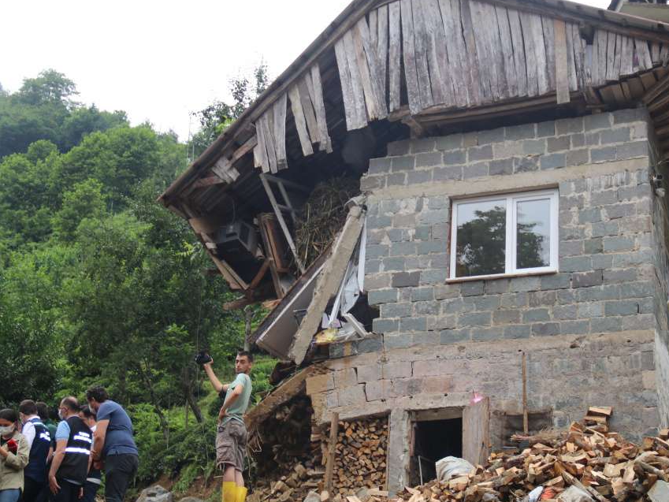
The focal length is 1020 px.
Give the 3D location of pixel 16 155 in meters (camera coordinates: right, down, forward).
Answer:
(-20.13, -6.03, 63.94)

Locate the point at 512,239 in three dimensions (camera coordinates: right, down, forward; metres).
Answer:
(2.24, -0.14, 12.81)

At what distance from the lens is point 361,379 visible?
42.4ft

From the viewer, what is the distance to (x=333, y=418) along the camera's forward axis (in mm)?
12837

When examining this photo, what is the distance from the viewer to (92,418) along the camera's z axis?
37.0 ft

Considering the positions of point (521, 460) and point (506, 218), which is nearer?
point (521, 460)

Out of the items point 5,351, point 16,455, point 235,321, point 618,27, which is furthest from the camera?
point 235,321

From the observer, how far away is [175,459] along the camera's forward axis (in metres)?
20.7

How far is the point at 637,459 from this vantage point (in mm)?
9172

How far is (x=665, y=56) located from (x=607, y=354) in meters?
3.63

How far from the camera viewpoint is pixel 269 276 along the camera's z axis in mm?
16298

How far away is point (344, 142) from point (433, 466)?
15.9 ft

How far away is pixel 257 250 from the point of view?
15946 mm

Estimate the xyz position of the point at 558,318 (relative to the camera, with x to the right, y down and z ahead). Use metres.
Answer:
(2.69, 0.81, 12.22)

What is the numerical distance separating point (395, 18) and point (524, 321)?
4.57 metres

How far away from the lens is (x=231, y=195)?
15756mm

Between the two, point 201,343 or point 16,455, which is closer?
point 16,455

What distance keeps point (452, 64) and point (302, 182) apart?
10.6 ft

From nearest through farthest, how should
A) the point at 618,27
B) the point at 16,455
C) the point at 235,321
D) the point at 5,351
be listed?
the point at 16,455, the point at 618,27, the point at 5,351, the point at 235,321

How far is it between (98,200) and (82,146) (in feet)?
39.1

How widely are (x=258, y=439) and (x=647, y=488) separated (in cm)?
630

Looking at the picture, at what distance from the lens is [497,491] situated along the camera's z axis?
1007cm

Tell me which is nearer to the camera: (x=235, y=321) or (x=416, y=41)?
(x=416, y=41)
